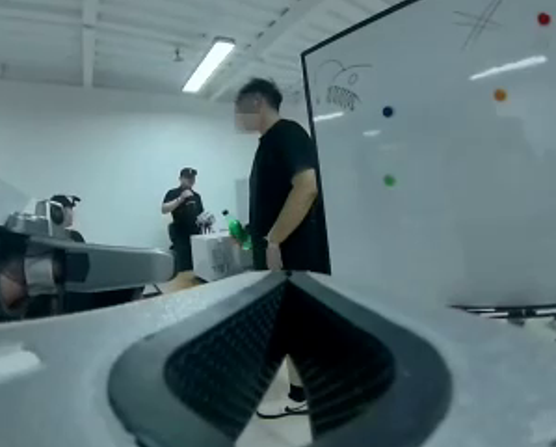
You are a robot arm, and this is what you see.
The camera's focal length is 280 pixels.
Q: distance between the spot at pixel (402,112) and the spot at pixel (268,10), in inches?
88.8in

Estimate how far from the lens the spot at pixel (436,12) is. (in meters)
0.565m

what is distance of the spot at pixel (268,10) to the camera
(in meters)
2.142m

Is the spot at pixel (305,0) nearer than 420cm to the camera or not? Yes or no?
Yes

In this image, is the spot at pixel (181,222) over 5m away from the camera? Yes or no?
No

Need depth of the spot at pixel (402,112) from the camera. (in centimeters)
71.2cm

